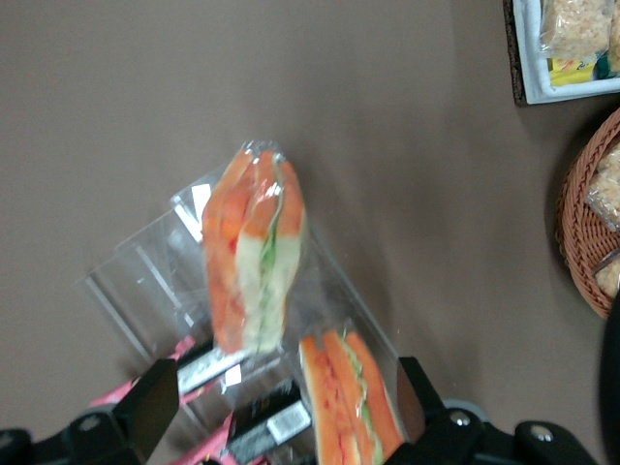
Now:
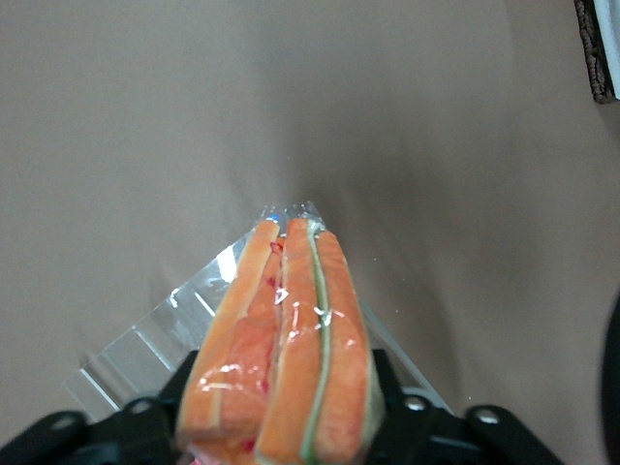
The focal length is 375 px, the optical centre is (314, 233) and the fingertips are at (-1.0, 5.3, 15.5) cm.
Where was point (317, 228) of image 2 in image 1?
[280, 158]
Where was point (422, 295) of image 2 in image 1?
[368, 245]
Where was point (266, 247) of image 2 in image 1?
[244, 165]
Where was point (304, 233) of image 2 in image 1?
[270, 160]
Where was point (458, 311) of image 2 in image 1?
[395, 260]
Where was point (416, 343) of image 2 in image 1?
[361, 281]
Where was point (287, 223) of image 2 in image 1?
[259, 153]
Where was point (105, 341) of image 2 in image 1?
[108, 255]
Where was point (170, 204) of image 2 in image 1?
[171, 149]
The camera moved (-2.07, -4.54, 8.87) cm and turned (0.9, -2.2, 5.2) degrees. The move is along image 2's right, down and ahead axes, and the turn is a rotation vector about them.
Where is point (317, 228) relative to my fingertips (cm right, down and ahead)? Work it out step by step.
Same point in image 1: (280, 158)
Lens distortion: small
Without the rotation = (280, 158) rotated by (-0.9, 2.2, -5.2) degrees = (288, 167)
Parallax in y = 167 − 228 = -61 px
Pixels from centre = 167 − 233 = -66 px
Depth = (focal length × move down − pixels from centre × move ahead) / parallax = (375 × (-4.54) − (-66) × 8.87) / (-61) = (-1702.5 − (-585.42)) / (-61) = -1117.08 / (-61) = 18.3 cm
Right of the camera = (x − centre x) × depth / focal length = (317 − 314) × 18.3 / 375 = 0.1 cm
Down from the camera = (y − centre y) × depth / focal length = (228 − 233) × 18.3 / 375 = -0.2 cm
Offset = (right, down, depth) − fingertips = (0.1, -0.2, 18.3) − (-1.0, 5.3, 15.5) = (1.1, -5.5, 2.8) cm
If I closed now, would that point be between the fingertips? no
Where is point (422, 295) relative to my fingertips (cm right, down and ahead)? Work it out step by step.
Same point in image 1: (368, 245)
Lens distortion: small
Without the rotation = (368, 245) rotated by (-0.9, 2.2, -5.2) degrees = (384, 245)
Parallax in y = 245 − 295 = -50 px
Pixels from centre = 245 − 233 = 12 px
Depth = (focal length × move down − pixels from centre × move ahead) / parallax = (375 × (-4.54) − 12 × 8.87) / (-50) = (-1702.5 − 106.44) / (-50) = -1808.94 / (-50) = 36.2 cm
Right of the camera = (x − centre x) × depth / focal length = (422 − 314) × 36.2 / 375 = 10.4 cm
Down from the camera = (y − centre y) × depth / focal length = (295 − 233) × 36.2 / 375 = 6.0 cm
Offset = (right, down, depth) − fingertips = (10.4, 6.0, 36.2) − (-1.0, 5.3, 15.5) = (11.4, 0.7, 20.7) cm
If I closed now, would that point be between the fingertips? no
